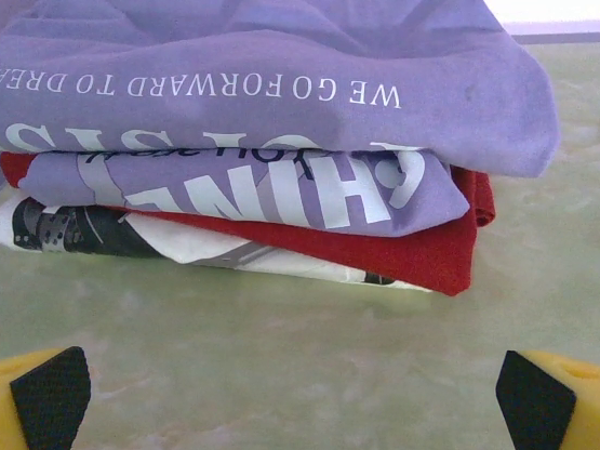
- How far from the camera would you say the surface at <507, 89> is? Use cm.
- 16.7 centimetres
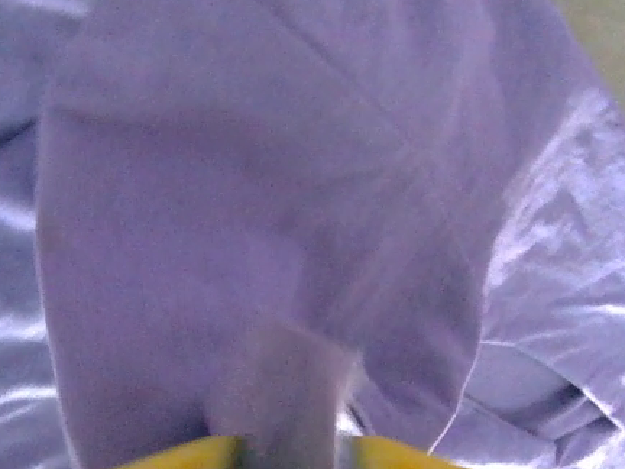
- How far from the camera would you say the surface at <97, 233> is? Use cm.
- 13.6 centimetres
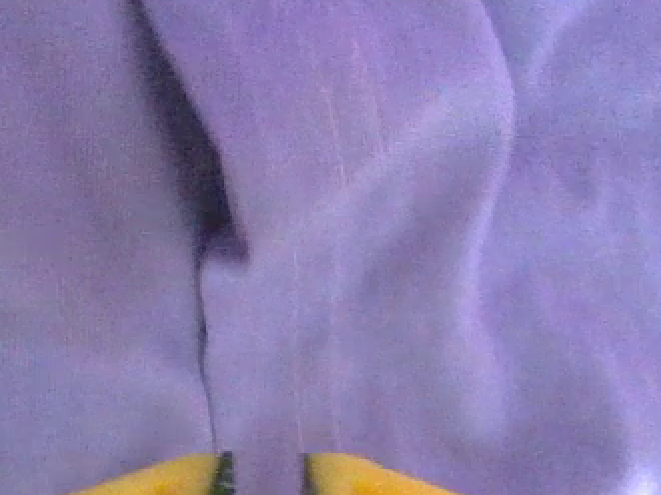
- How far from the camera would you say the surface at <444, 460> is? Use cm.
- 13.8 centimetres
